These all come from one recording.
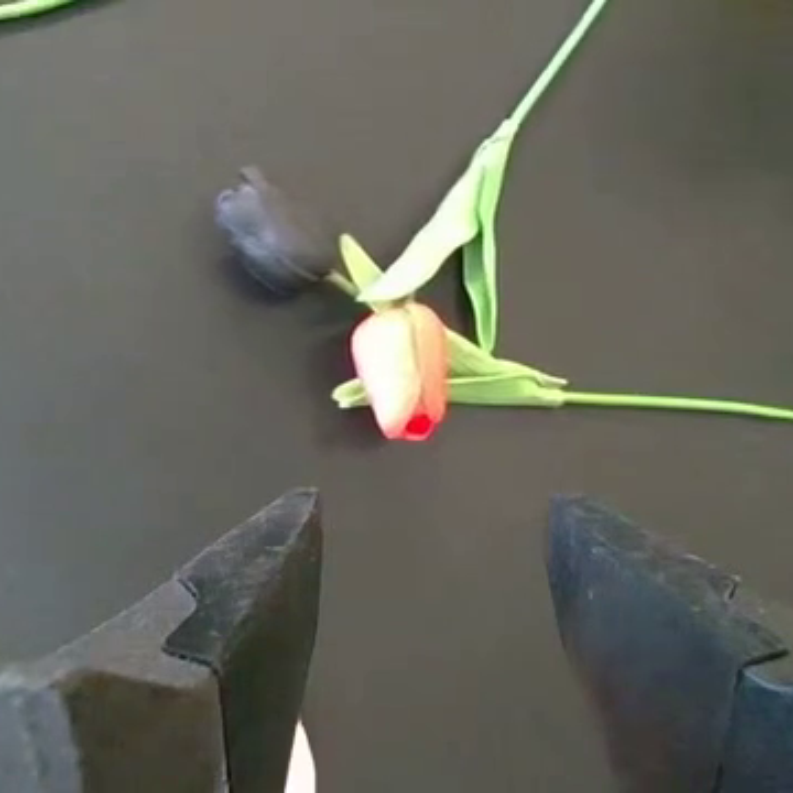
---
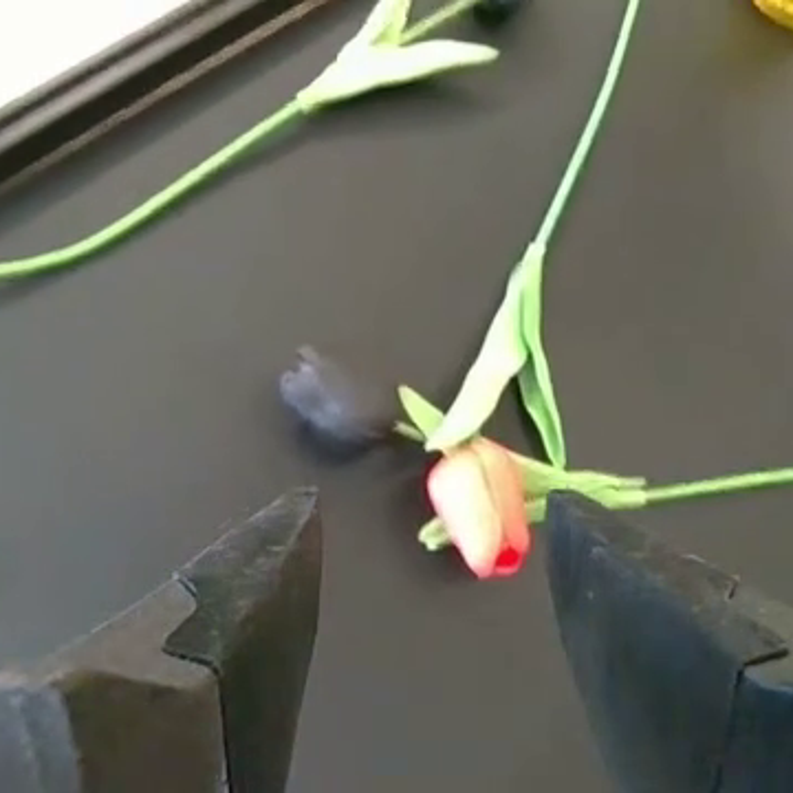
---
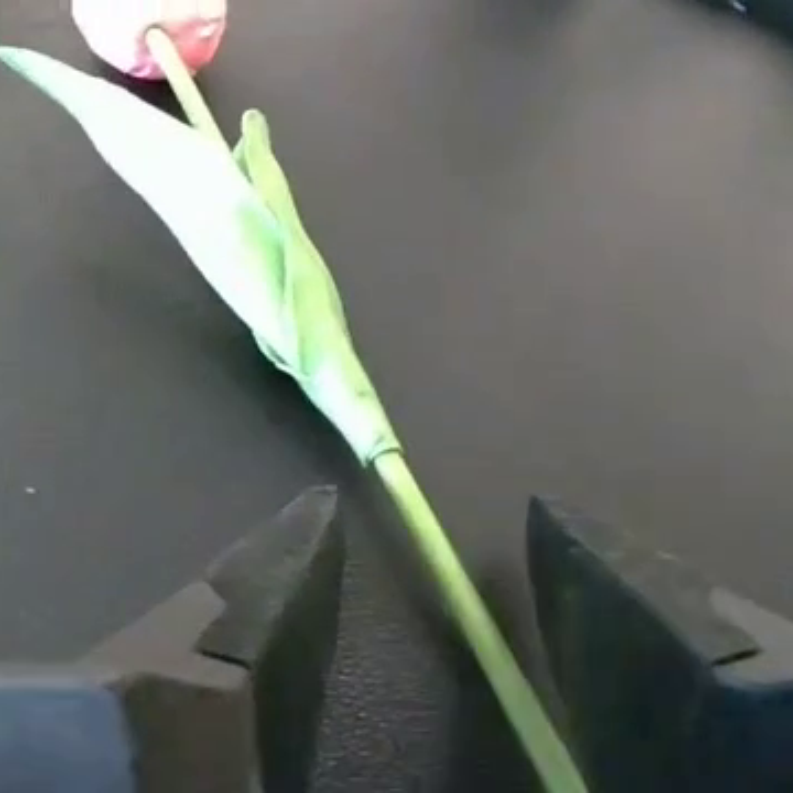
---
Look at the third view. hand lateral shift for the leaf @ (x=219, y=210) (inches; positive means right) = -1.4
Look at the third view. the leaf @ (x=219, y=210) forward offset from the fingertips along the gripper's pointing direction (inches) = 0.7
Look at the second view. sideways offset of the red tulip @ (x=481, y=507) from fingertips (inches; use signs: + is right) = +1.0
